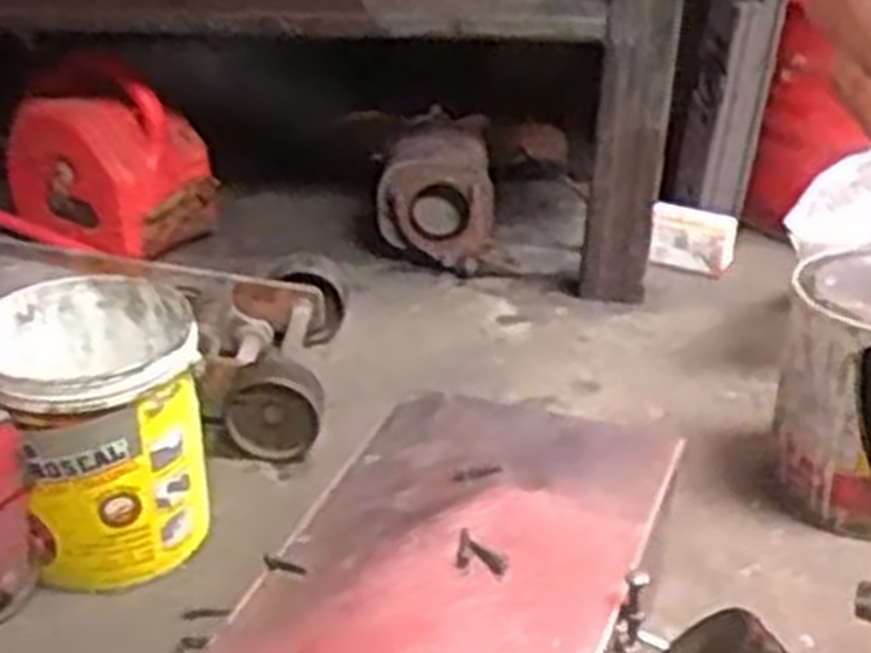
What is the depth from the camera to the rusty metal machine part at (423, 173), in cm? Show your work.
Edges: (439, 105), (439, 265)
Physical size parallel to the image plane: about 18.7 cm
Size in the image = 265 - 105 = 160 px
Focal length: about 1270 px
Distance from the camera = focal length * physical size / size in the image = 1270 * 18.7 / 160 = 148.4 cm
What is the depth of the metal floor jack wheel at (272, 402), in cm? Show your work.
Edges: (274, 353), (274, 463)
Physical size parallel to the image plane: about 10.1 cm
Size in the image = 463 - 353 = 110 px
Distance from the camera = focal length * physical size / size in the image = 1270 * 10.1 / 110 = 116.6 cm
